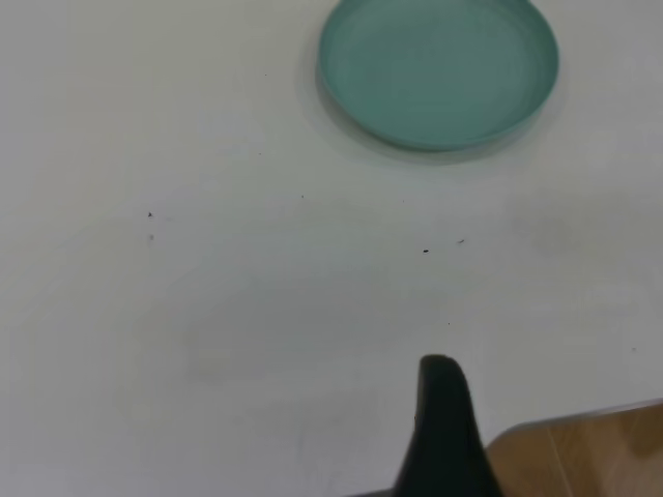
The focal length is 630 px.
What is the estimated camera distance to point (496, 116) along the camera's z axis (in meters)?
0.514

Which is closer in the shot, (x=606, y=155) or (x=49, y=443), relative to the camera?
(x=49, y=443)

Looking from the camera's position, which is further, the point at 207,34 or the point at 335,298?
the point at 207,34

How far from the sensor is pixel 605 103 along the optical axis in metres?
0.525

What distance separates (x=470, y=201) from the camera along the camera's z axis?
0.487 m

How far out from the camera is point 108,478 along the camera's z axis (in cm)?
40.5

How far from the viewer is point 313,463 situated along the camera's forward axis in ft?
1.332

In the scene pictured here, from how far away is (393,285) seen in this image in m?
0.458

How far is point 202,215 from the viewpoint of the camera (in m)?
0.486

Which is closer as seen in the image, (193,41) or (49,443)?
(49,443)

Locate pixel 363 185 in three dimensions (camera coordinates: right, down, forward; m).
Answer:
(0.019, -0.055, 0.495)

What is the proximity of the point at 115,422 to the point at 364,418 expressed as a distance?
16.3 centimetres

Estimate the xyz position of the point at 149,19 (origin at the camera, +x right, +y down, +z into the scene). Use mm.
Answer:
(-170, -213, 575)

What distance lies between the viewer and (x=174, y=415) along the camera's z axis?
0.421 metres

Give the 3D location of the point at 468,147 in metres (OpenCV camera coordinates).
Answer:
(0.104, -0.087, 0.507)

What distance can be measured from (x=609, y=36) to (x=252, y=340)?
402 mm

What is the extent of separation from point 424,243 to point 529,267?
7.8 centimetres

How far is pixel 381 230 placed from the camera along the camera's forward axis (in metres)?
0.478

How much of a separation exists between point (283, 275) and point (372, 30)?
240 mm

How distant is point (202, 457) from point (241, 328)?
8.8 centimetres

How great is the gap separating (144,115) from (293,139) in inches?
4.99
